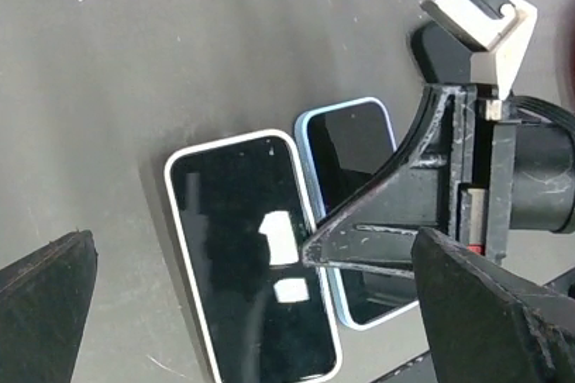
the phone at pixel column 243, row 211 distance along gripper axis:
114 millimetres
